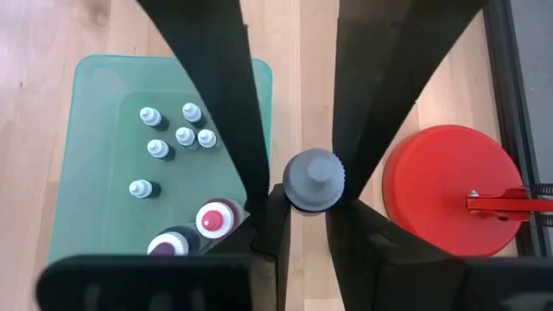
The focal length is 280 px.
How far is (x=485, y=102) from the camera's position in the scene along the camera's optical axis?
1.124ft

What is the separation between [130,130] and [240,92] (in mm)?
307

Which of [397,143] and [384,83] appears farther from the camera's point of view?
[397,143]

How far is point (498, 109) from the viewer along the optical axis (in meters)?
0.339

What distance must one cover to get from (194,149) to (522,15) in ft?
1.428

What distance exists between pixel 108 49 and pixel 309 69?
245mm

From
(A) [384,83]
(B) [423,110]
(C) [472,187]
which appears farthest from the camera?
(B) [423,110]

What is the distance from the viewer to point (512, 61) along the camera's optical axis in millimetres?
338

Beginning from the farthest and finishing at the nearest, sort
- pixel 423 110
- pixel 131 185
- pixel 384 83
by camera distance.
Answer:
pixel 423 110
pixel 131 185
pixel 384 83

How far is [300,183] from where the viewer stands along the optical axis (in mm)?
79

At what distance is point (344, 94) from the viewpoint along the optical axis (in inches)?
3.30

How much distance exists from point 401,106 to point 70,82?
0.386 m

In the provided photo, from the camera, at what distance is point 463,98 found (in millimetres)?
343

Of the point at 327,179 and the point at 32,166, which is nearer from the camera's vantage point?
the point at 327,179

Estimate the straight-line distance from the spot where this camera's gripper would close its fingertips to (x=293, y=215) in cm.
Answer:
20.8

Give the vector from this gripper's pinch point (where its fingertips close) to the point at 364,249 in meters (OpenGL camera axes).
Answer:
(0.011, -0.004, 0.041)

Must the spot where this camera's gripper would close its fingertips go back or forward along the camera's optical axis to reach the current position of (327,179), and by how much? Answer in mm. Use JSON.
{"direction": "back", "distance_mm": 34}

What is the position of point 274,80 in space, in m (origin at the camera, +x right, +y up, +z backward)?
(-0.002, 0.091, -0.339)

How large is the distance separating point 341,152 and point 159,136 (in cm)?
28.2

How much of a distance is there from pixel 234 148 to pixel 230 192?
251 millimetres

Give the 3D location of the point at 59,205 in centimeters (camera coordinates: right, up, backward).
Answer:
(-23.7, -5.4, -30.4)

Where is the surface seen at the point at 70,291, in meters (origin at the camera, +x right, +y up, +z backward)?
(-0.027, -0.018, -0.036)

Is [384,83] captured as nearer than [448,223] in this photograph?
Yes

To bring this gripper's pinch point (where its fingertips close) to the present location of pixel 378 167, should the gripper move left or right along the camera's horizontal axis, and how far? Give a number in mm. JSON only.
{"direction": "right", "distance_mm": 108}

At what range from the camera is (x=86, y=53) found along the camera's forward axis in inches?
13.22

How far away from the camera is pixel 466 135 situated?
12.09 inches

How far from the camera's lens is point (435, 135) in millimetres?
306
